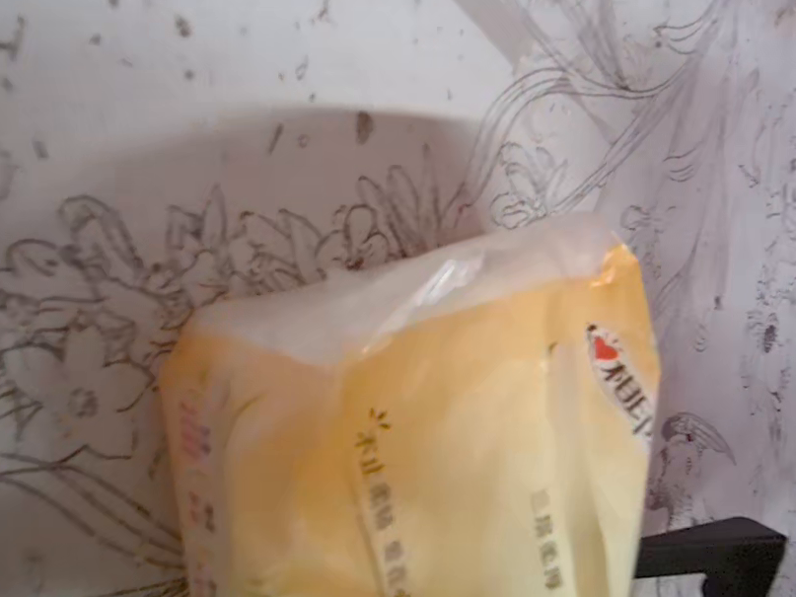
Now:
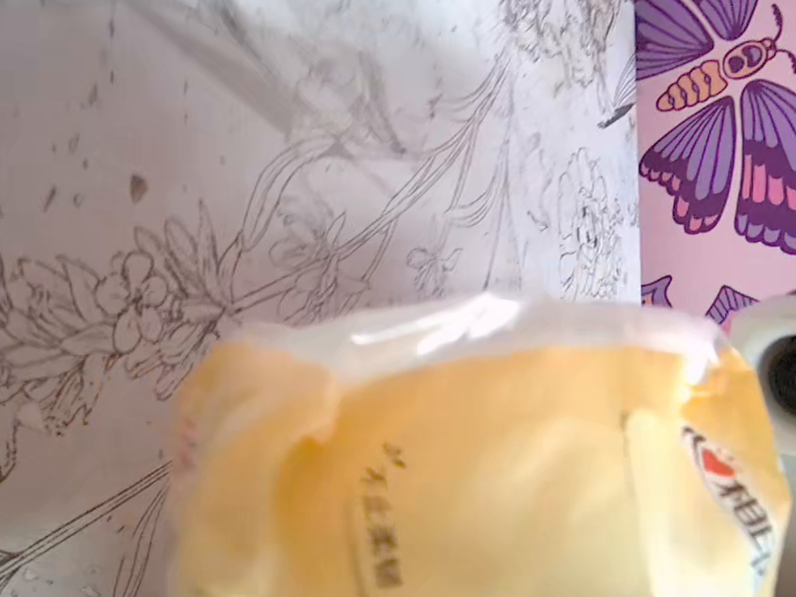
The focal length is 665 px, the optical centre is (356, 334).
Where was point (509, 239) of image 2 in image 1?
[720, 196]
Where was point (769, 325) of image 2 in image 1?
moved
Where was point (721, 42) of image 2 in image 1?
out of view
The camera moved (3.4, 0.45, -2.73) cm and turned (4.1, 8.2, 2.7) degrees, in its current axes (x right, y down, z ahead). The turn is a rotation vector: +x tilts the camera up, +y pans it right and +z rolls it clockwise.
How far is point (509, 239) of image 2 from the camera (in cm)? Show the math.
Same point in image 1: (720, 196)
Lens distortion: small
With the camera's turn undone = (720, 196) rotated by (-4.1, -8.2, -2.7) degrees = (596, 239)
Disparity in x = 596 - 509 = 87 px
Pixels from centre = 596 - 356 = 240 px
Depth = (focal length * move right - pixels from centre * move ahead) / disparity = (665 * 3.4 - 240 * (-2.73)) / 87 = (2261 - (-655.2)) / 87 = 2916.2 / 87 = 33.5 cm
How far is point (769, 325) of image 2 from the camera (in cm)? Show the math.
Same point in image 1: it moved, so can't triangulate
Estimated depth ≈ 13.5 cm
